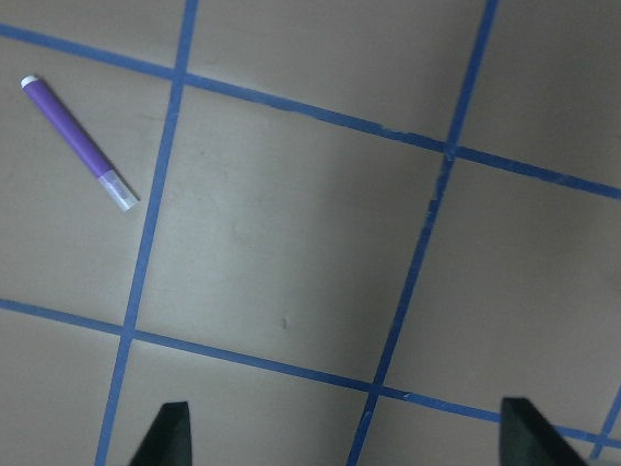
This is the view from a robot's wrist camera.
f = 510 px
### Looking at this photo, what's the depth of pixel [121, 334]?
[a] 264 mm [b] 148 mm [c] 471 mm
[c] 471 mm

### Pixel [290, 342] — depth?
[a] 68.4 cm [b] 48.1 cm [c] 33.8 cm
[b] 48.1 cm

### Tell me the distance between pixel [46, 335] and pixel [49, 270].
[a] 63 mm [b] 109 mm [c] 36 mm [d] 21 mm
[a] 63 mm

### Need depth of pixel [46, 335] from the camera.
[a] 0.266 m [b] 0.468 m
[b] 0.468 m

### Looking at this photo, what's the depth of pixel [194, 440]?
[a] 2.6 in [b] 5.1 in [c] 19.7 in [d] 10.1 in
[c] 19.7 in

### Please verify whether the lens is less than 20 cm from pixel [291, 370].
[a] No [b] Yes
[a] No

